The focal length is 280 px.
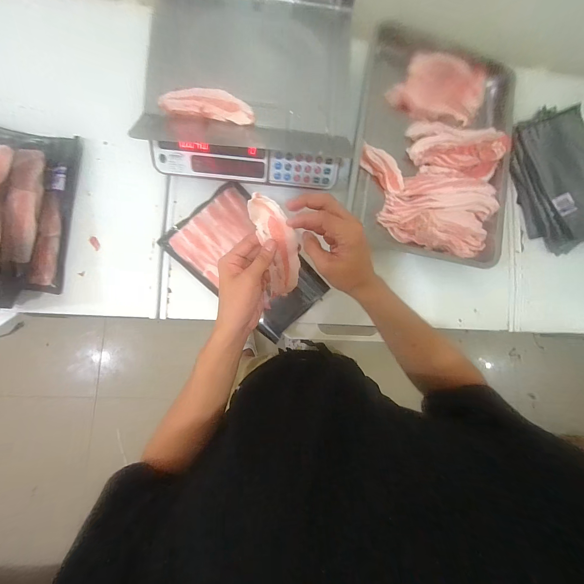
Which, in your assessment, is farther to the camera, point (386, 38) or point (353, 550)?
point (386, 38)

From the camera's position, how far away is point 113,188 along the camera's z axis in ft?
1.792

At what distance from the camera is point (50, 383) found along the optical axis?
152.4cm

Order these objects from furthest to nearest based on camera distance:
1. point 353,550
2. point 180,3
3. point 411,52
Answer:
point 411,52, point 180,3, point 353,550

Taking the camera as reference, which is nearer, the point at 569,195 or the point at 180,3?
the point at 180,3

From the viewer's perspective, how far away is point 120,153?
1.821 feet

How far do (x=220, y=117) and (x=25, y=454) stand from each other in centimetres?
198.9

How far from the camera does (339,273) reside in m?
0.367

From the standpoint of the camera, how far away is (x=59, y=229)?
1.699 feet

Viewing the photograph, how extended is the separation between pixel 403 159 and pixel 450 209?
152 mm

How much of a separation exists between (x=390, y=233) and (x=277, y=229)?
324 millimetres

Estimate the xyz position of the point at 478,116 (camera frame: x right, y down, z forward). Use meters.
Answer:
(0.423, -0.398, 0.633)

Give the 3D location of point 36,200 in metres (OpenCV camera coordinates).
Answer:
(-0.450, -0.162, 0.493)

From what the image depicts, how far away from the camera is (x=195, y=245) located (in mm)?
534

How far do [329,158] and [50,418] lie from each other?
195.7 centimetres

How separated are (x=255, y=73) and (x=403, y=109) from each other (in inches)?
13.29

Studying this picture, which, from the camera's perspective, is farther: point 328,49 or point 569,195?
point 569,195

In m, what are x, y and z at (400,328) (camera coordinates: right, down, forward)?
(0.157, 0.053, 0.404)

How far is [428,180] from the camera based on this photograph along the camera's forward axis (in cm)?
58.0

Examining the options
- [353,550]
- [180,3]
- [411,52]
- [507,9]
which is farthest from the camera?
[507,9]

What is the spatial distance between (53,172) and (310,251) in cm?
51.2

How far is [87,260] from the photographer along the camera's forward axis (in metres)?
0.533

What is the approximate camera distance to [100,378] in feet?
4.738
